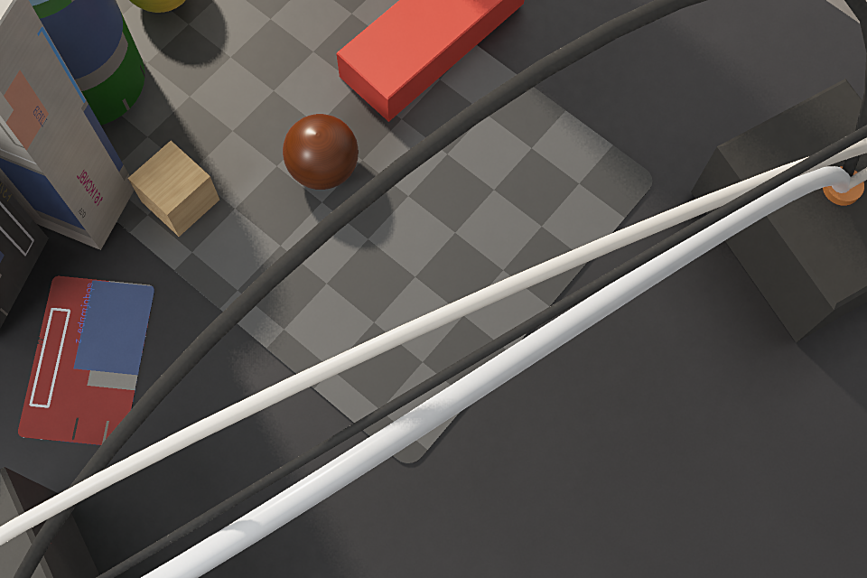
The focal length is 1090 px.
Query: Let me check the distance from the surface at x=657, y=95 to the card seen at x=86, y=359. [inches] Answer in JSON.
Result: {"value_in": 13.5}
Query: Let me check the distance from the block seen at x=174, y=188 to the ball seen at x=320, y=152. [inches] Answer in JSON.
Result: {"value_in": 3.0}
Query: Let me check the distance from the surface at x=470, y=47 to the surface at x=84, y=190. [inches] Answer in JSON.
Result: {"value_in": 9.0}
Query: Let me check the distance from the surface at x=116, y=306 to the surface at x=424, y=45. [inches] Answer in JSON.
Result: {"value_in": 8.5}
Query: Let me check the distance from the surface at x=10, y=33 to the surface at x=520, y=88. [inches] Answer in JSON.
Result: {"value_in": 8.5}
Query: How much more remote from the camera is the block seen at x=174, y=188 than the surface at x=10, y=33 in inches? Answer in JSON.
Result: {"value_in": 5.4}
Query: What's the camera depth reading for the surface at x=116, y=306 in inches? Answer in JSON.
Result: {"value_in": 22.4}
